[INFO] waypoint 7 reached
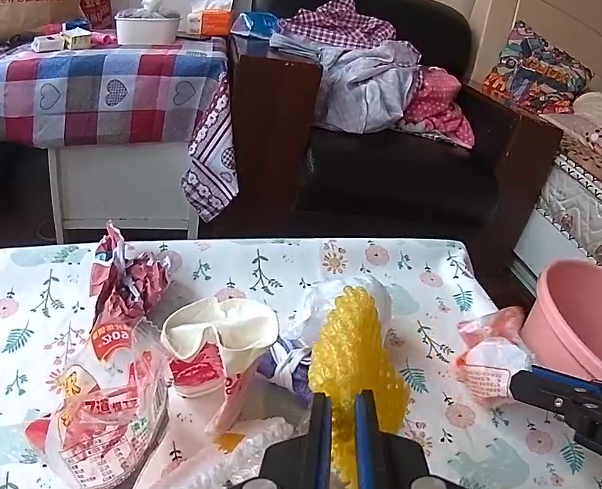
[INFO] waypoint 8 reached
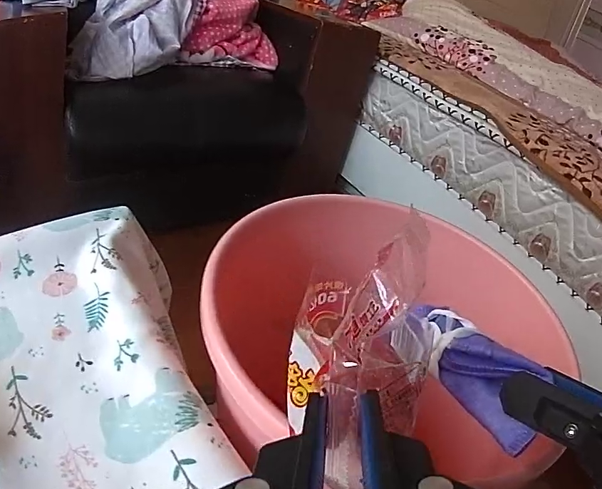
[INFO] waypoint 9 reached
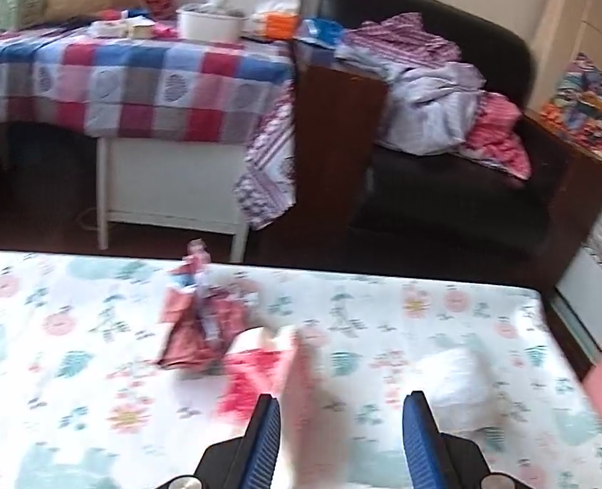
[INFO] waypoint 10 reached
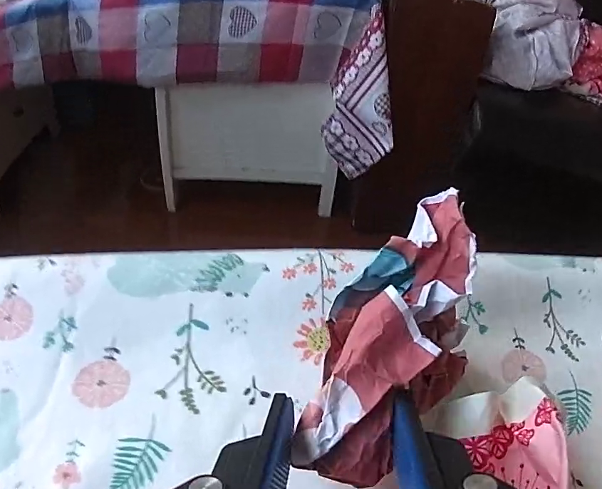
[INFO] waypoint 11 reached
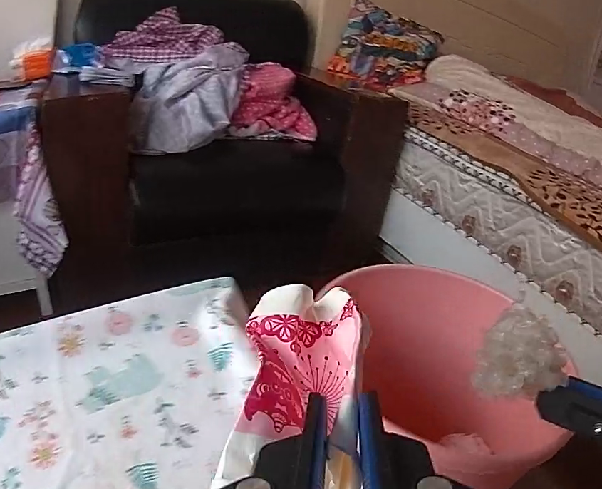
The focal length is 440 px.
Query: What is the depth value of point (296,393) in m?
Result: ~0.14 metres
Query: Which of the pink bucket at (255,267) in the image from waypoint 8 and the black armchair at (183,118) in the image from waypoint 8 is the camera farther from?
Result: the black armchair
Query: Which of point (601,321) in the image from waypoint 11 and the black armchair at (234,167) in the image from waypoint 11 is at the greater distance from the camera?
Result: the black armchair at (234,167) in the image from waypoint 11
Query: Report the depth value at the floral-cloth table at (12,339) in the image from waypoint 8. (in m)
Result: ~0.20 metres
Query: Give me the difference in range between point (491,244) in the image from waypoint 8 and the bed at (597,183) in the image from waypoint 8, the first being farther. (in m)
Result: ~0.20 metres
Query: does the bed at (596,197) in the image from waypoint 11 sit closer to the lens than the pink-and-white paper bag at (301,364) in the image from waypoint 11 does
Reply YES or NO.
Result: NO
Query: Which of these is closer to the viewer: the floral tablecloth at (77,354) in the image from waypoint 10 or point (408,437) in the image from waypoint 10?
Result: point (408,437) in the image from waypoint 10
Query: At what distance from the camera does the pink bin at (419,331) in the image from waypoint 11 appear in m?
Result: ~0.43 metres
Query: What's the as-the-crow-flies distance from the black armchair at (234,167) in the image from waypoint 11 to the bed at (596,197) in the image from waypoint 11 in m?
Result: ~0.89 metres
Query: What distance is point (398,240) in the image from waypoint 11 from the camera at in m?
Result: ~1.33 metres
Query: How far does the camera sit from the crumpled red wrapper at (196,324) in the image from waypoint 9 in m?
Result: ~0.25 metres
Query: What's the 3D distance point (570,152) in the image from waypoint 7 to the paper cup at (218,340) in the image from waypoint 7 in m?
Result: ~1.27 metres
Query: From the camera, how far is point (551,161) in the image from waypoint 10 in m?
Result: ~0.78 metres
